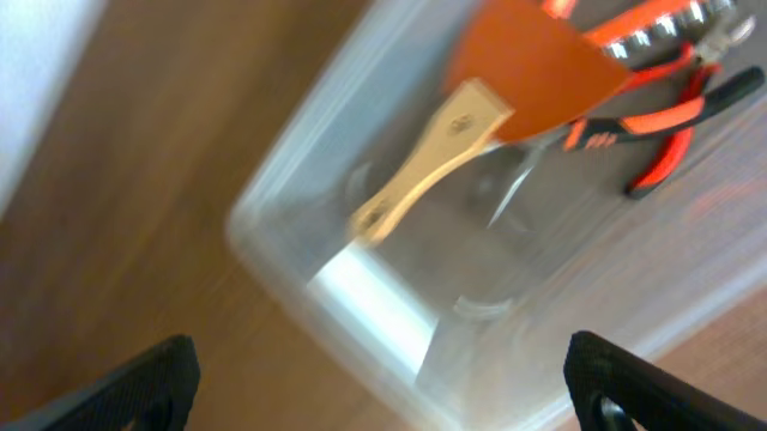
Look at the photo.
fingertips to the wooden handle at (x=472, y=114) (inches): 7.2
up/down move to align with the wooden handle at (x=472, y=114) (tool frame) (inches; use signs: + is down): -0.9
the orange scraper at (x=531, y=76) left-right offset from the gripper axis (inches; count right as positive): 3.4
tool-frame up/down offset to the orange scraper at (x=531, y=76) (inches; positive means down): -1.8
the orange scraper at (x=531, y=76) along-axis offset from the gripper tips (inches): 6.7
